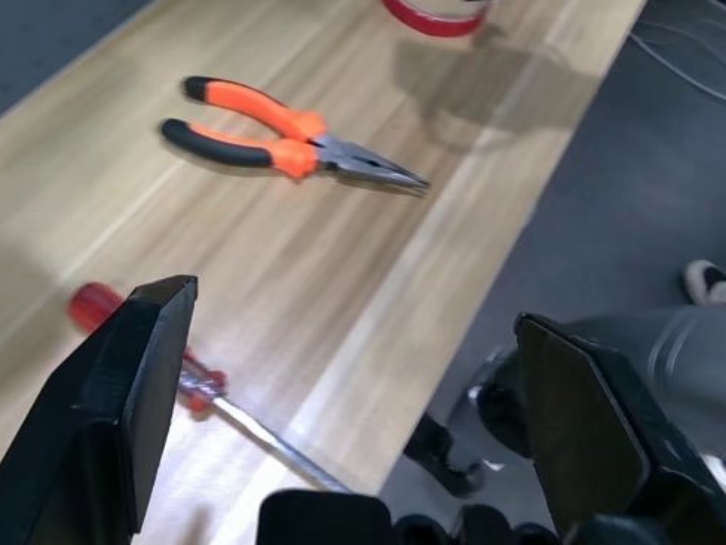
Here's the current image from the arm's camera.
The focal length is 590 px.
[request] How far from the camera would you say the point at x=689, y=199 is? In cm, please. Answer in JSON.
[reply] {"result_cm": 126.3}
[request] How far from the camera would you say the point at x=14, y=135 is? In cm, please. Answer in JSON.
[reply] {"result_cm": 32.5}
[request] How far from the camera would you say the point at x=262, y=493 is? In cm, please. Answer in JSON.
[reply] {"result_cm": 25.9}
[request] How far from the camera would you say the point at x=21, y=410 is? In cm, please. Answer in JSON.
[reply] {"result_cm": 26.3}
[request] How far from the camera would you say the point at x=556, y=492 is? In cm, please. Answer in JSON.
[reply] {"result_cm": 10.1}
